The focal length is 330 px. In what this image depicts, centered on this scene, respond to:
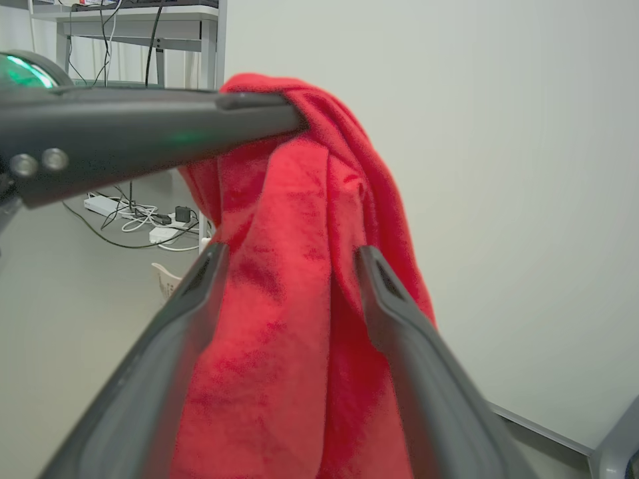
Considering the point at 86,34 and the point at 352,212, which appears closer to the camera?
the point at 352,212

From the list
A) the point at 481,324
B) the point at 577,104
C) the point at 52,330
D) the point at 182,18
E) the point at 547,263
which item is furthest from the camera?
the point at 182,18

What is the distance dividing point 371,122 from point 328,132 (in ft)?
1.880

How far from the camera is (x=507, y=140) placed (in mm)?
541

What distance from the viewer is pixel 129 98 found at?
7.6 cm

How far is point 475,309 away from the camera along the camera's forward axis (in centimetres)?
65.3

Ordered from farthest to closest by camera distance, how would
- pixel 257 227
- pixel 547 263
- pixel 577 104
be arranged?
pixel 547 263 > pixel 577 104 > pixel 257 227

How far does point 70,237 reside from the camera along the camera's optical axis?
45.51 inches

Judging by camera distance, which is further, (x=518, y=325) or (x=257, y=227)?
(x=518, y=325)

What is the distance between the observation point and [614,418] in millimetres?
595

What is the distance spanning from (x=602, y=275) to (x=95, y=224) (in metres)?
1.556

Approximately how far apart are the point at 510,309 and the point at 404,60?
486 millimetres

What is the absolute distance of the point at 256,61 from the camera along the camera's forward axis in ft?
2.324

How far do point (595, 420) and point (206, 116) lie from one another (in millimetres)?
835

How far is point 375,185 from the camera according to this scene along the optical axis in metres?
0.110

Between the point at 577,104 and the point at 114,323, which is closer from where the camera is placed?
the point at 577,104

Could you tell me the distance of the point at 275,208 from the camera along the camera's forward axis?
0.323 ft

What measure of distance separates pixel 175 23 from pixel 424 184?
92.1 centimetres

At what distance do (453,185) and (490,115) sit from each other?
12.5 cm

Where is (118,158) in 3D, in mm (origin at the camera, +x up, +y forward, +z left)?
(20, 76, 50)

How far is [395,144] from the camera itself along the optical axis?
626 millimetres

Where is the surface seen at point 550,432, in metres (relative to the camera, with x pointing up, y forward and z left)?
(-0.381, 0.658, -0.453)

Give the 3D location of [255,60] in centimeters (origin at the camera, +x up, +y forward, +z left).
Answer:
(39.7, 70.9, 14.3)
